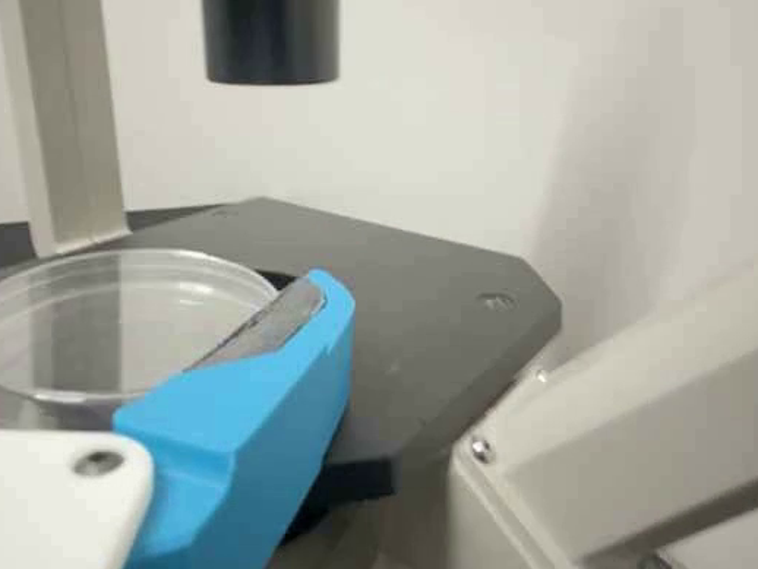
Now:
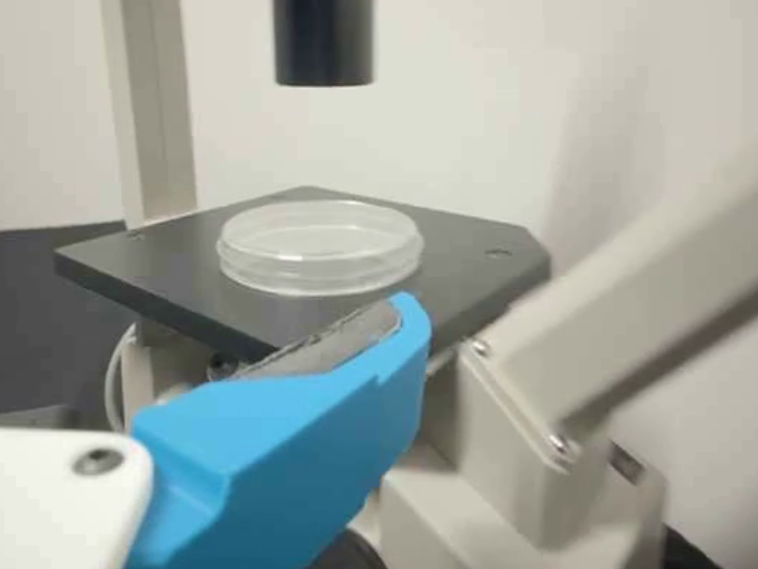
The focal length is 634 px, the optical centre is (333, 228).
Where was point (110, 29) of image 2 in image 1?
[7, 8]
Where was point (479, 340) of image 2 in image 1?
[479, 439]
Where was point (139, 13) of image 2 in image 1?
out of view
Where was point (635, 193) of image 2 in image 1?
[638, 208]
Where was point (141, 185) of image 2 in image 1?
[52, 200]
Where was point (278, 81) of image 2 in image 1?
[210, 78]
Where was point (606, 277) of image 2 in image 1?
[662, 370]
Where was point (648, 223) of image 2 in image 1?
[725, 297]
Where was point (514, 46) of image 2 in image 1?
[500, 35]
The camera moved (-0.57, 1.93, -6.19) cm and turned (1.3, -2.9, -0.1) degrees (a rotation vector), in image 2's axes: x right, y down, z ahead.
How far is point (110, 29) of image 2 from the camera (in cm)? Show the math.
Same point in image 1: (7, 8)
Lens distortion: small
With the camera's turn undone = (7, 8) rotated by (-1.3, 2.9, 0.1) degrees = (49, 29)
Disparity in x = 49 - 110 = -61 px
Pixels from centre = 49 - 333 = -284 px
Depth = (focal length * move right - pixels from centre * move ahead) / disparity = (634 * (-0.57) - (-284) * (-6.19)) / (-61) = (-361.38 - 1757.96) / (-61) = -2119.34 / (-61) = 34.7 cm
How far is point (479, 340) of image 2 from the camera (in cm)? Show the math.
Same point in image 1: (479, 439)
Lens distortion: small
With the camera's turn undone = (479, 439) rotated by (-1.3, 2.9, 0.1) degrees = (514, 458)
Disparity in y = 458 - 340 = 118 px
Pixels from centre = 458 - 228 = 230 px
Depth = (focal length * move down - pixels from centre * move ahead) / disparity = (634 * 1.93 - 230 * (-6.19)) / 118 = (1223.62 - (-1423.7)) / 118 = 2647.32 / 118 = 22.4 cm
